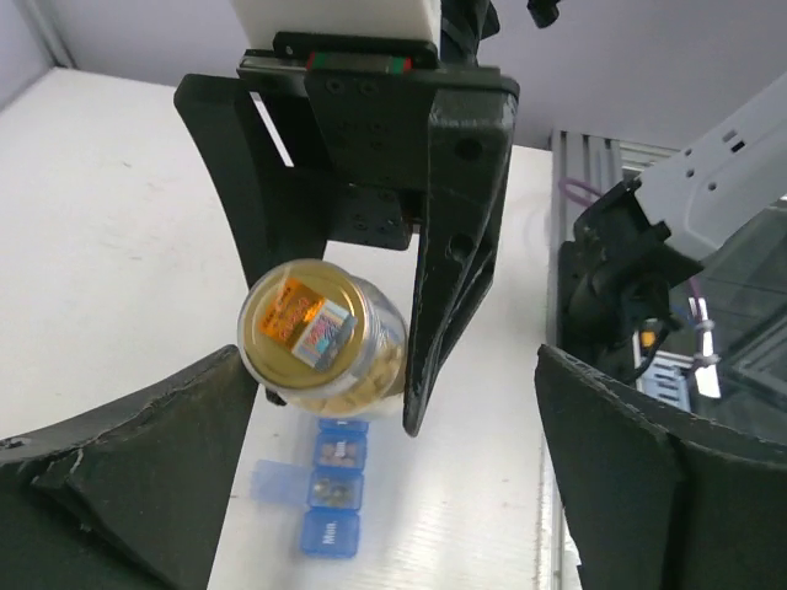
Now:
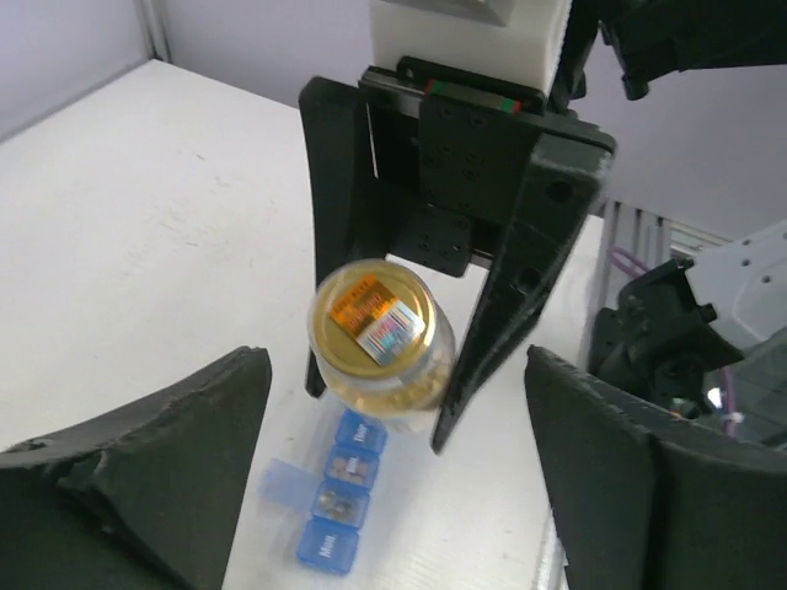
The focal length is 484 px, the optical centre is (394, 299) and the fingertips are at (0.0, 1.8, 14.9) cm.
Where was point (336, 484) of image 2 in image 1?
[328, 471]
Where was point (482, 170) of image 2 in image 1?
[391, 141]
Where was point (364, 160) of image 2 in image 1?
[266, 154]
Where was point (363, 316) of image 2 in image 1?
[293, 324]
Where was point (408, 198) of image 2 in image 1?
[329, 181]
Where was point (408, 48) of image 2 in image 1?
[281, 22]
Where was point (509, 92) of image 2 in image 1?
[396, 50]
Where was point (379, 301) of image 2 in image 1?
[307, 306]
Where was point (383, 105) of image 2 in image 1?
[270, 90]
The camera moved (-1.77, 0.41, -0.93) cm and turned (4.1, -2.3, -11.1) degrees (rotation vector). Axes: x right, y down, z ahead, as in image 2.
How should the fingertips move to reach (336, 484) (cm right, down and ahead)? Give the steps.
Match in image 1: (328, 471)
Lens distortion: small
Without the rotation = (328, 471) rotated by (-4.1, 2.3, 11.1) degrees = (310, 495)
Disparity in x = 310 − 336 = -26 px
Pixels from centre = 310 − 394 = -84 px
Depth = (focal length × move right − pixels from centre × move ahead) / disparity = (484 × (-1.77) − (-84) × (-0.93)) / (-26) = (-856.68 − 78.12) / (-26) = -934.8 / (-26) = 36.0 cm
Right of the camera = (x − centre x) × depth / focal length = (336 − 394) × 36.0 / 484 = -4.3 cm
Down from the camera = (y − centre y) × depth / focal length = (484 − 299) × 36.0 / 484 = 13.8 cm
From the fingertips = (right, down, depth) − fingertips = (-4.3, 13.8, 36.0) − (0.0, 1.8, 14.9) = (-4.3, 12.0, 21.1) cm
Would closing now pinch that exact spot? no
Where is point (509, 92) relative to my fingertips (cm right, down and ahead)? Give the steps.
Match in image 1: (396, 50)
Lens distortion: small
Without the rotation = (396, 50) rotated by (-4.1, 2.3, 11.1) degrees = (458, 98)
Disparity in x = 458 − 509 = -51 px
Pixels from centre = 458 − 394 = 64 px
Depth = (focal length × move right − pixels from centre × move ahead) / disparity = (484 × (-1.77) − 64 × (-0.93)) / (-51) = (-856.68 − (-59.52)) / (-51) = -797.16 / (-51) = 15.6 cm
Right of the camera = (x − centre x) × depth / focal length = (509 − 394) × 15.6 / 484 = 3.7 cm
Down from the camera = (y − centre y) × depth / focal length = (92 − 299) × 15.6 / 484 = -6.7 cm
From the fingertips = (right, down, depth) − fingertips = (3.7, -6.7, 15.6) − (0.0, 1.8, 14.9) = (3.7, -8.5, 0.7) cm
Would closing now pinch that exact spot? no
